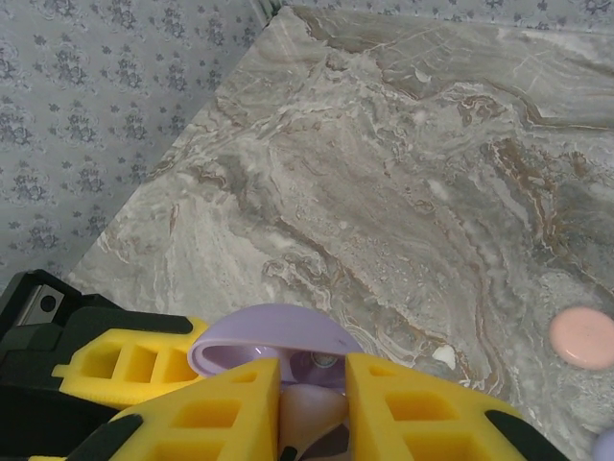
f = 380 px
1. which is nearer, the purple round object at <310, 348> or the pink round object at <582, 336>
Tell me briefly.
The purple round object sits closer.
